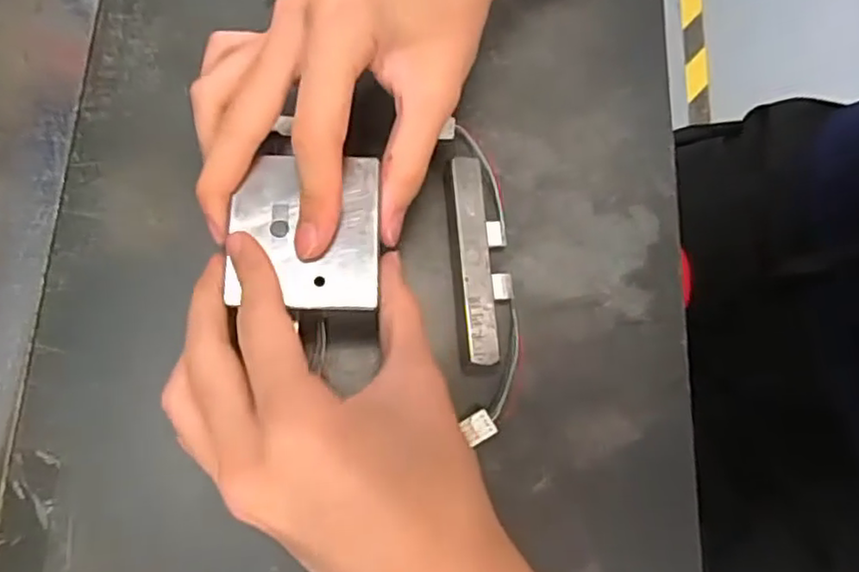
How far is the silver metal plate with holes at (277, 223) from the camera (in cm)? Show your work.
Endpoints: (229, 231), (378, 231)
Real size ≈ 6.0 cm
Apparent size = 378 − 229 = 149 px
Focal length ≈ 670 px
Distance = focal length × real size / apparent size = 670 × 6.0 / 149 = 27.0 cm
